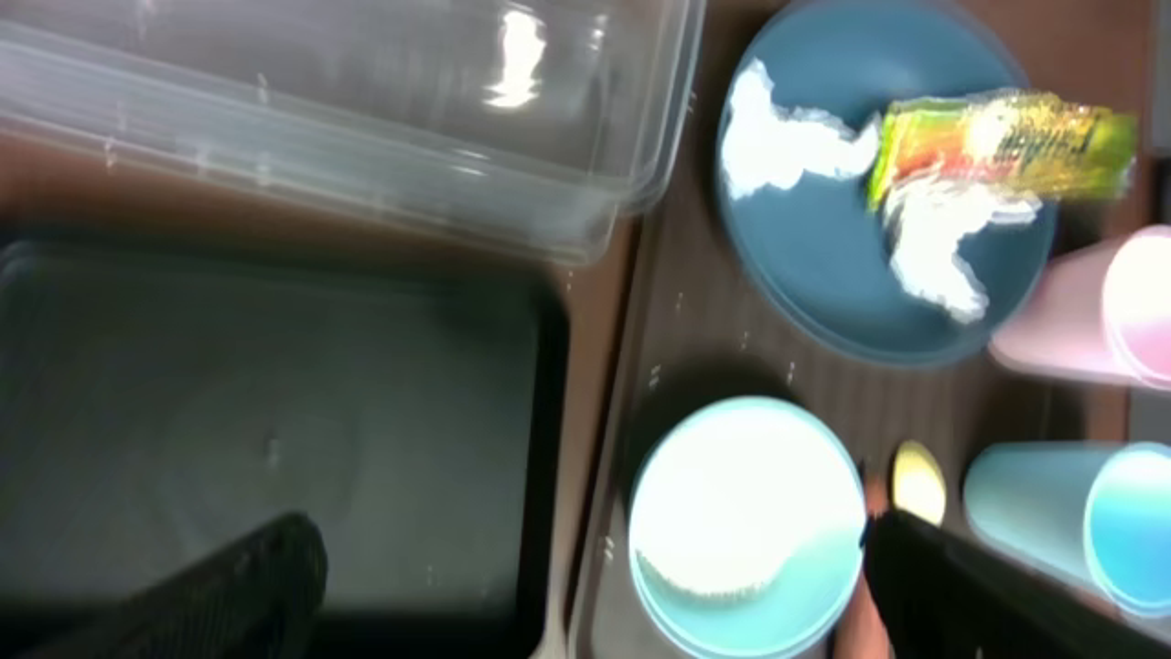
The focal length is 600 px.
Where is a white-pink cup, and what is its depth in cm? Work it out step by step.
Pixel: (1087, 332)
Edges: (1080, 251), (1080, 379)
Size in the image = 379 − 251 = 128 px
Real size ≈ 6.9 cm
Depth = focal length × real size ÷ size in the image = 600 × 6.9 ÷ 128 = 32.3 cm
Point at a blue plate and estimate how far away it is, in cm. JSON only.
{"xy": [855, 54], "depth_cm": 34.5}
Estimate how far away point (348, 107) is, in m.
0.303
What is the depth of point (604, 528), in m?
0.311
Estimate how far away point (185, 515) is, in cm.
27.2
